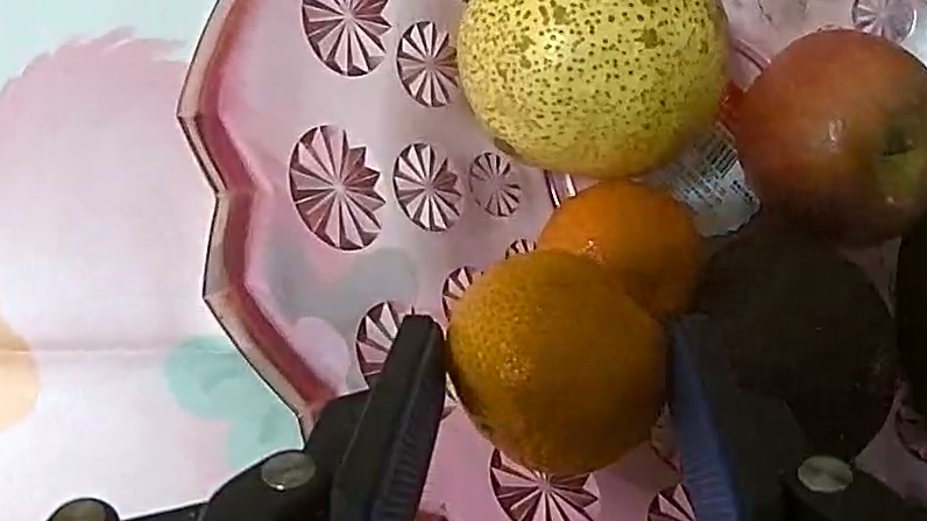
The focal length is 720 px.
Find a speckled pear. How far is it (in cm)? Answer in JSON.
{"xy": [593, 56], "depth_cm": 15.7}
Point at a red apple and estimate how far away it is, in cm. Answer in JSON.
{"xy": [843, 138], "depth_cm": 18.0}
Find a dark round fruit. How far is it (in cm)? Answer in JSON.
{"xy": [808, 336], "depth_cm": 14.8}
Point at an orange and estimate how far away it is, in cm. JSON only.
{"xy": [552, 371], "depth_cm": 11.0}
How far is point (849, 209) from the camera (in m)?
0.186
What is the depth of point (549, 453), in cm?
11.2
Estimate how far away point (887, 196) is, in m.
0.186
